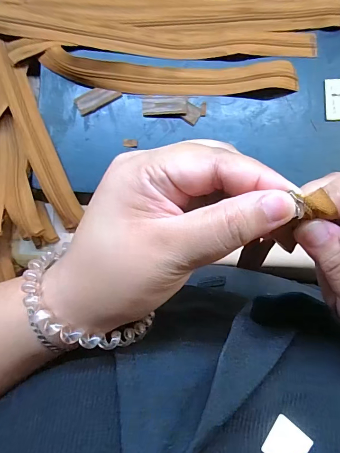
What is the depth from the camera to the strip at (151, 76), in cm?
35.3
